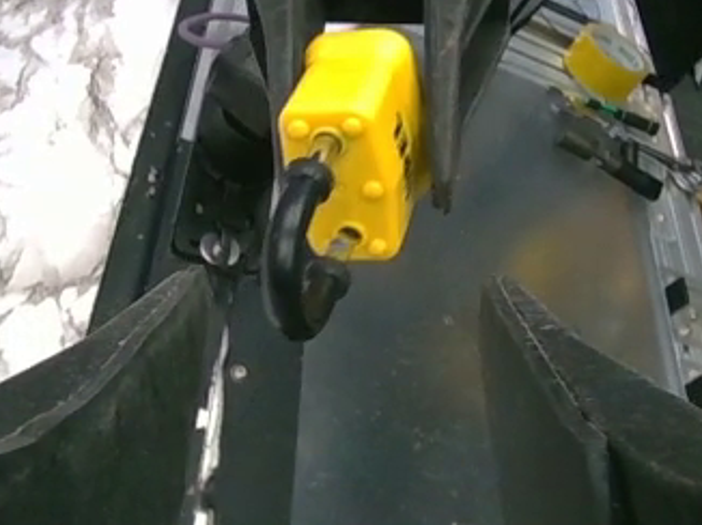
Query: Tell which is farther away: the spot at pixel (235, 63) or the spot at pixel (52, 18).
Result: The spot at pixel (52, 18).
Query: The spot at pixel (390, 267) and the spot at pixel (235, 63): distance?
Result: 8.8 inches.
Query: I need to know: is the spot at pixel (386, 136) nearer the camera than the spot at pixel (390, 267) is? (Y/N)
Result: Y.
Query: Which is nearer in depth, the spot at pixel (470, 93) or the spot at pixel (177, 140)?
Result: The spot at pixel (470, 93).
Query: Looking at this photo, what's the depth of the spot at pixel (33, 345)?
Result: 21.4 inches.
